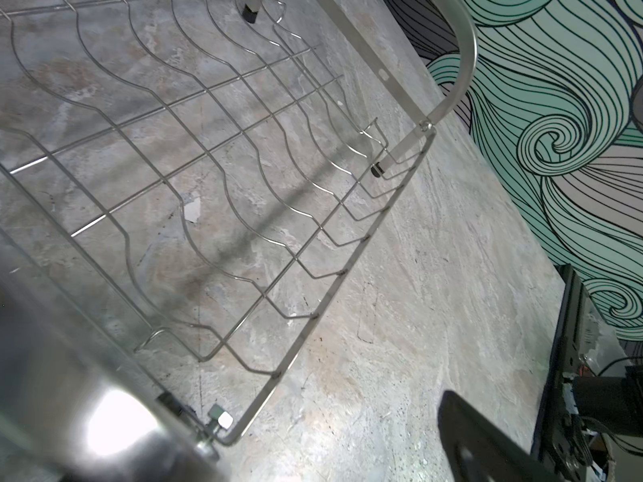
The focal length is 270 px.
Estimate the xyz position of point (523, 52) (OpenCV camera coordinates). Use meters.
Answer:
(0.370, -0.325, 0.526)

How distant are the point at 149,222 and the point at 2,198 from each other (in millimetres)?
75

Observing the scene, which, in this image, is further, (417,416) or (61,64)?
(417,416)

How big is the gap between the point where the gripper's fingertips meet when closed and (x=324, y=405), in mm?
133

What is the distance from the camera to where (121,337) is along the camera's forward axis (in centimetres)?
15.5

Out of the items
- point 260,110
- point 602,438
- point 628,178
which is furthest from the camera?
point 628,178

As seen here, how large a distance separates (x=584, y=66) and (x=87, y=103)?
70.3 centimetres

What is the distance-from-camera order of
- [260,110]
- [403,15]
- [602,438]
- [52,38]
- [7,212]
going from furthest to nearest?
[403,15]
[602,438]
[260,110]
[52,38]
[7,212]

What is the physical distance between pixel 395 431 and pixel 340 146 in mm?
280

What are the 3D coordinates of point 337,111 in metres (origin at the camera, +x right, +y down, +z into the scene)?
(0.019, -0.154, 0.350)

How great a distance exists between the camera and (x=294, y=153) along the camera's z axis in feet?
0.928

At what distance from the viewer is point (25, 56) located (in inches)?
7.06

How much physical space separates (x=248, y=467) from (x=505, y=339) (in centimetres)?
35.9

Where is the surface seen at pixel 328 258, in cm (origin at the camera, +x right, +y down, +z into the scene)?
(0.5, 1.6, 25.9)

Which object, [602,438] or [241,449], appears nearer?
[241,449]

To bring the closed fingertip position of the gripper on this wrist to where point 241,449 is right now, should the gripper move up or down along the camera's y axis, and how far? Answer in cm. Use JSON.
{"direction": "down", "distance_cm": 7.2}

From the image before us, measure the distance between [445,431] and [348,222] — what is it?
0.702 ft

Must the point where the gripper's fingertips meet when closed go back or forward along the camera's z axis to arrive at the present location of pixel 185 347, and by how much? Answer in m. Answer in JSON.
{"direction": "forward", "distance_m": 0.079}

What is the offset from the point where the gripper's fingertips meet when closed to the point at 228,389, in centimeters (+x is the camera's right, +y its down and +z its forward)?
(-5.7, 4.0, 8.3)

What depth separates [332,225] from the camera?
278mm

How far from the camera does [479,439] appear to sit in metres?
0.074

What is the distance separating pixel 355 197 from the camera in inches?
12.23

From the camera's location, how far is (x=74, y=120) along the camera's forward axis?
18.2 cm

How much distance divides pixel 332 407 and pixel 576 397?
1.195 ft

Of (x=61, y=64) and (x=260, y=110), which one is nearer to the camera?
(x=61, y=64)

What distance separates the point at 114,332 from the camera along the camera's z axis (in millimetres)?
154

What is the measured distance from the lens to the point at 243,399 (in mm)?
179
